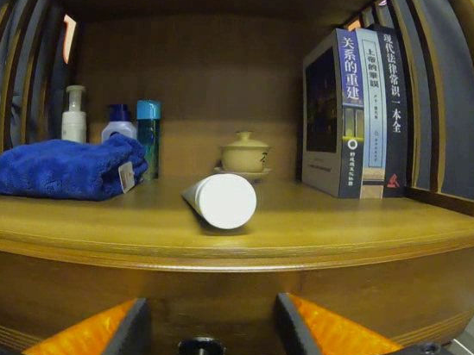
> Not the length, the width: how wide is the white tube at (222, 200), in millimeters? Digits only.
46
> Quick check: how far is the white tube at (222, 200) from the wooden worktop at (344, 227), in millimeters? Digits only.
102
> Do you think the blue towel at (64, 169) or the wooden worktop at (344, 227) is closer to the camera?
wooden worktop
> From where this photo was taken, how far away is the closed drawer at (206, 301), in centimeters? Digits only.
15.6
